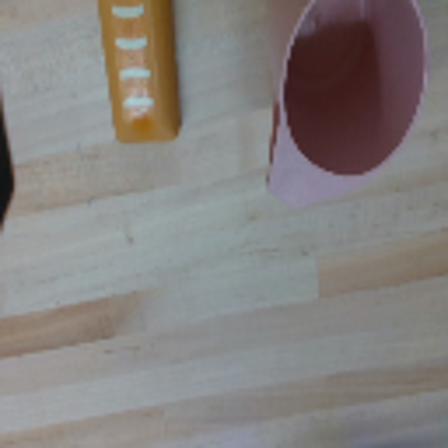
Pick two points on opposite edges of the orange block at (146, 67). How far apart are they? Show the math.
Real span: about 4.5 cm
Endpoints: (110, 72), (172, 65)
Span in pixels = sqrt((172 - 110)^2 + (72 - 65)^2) = 62 px
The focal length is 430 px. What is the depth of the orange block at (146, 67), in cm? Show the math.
Distance = focal length * real span / span in pixels = 430 * 4.5 / 62 = 31.2 cm
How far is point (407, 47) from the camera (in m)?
0.250
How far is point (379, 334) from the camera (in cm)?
41.4
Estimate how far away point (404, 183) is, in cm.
36.4
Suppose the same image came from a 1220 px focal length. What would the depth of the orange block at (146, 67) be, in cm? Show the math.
Distance = focal length * real span / span in pixels = 1220 * 4.5 / 62 = 88.5 cm
